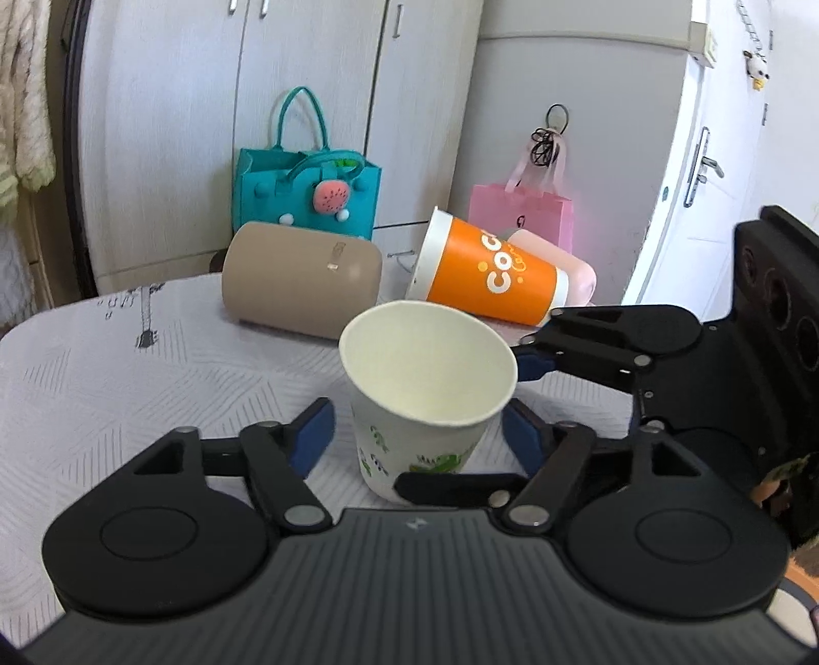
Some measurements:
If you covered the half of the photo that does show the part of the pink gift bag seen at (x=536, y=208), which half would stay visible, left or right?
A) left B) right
A
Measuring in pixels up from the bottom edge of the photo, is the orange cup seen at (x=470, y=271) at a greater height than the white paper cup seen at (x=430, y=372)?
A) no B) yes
B
